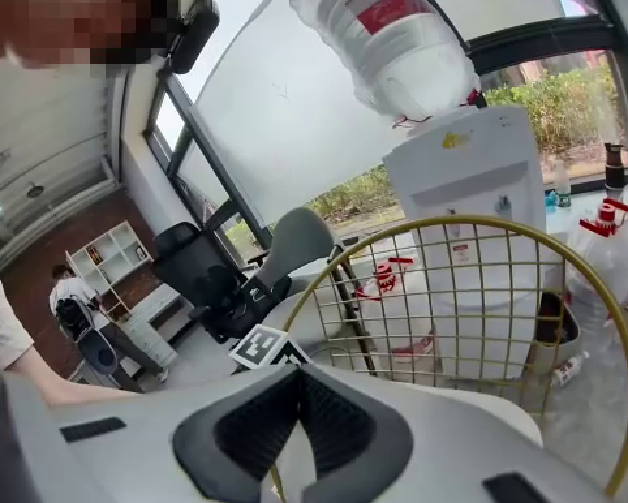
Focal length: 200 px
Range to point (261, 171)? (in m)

about 1.4 m

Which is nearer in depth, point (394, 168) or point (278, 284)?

point (394, 168)

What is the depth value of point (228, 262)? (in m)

about 1.4 m

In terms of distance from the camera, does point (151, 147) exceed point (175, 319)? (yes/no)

no

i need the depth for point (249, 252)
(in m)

about 2.2 m

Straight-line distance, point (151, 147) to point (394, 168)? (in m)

about 2.8 m

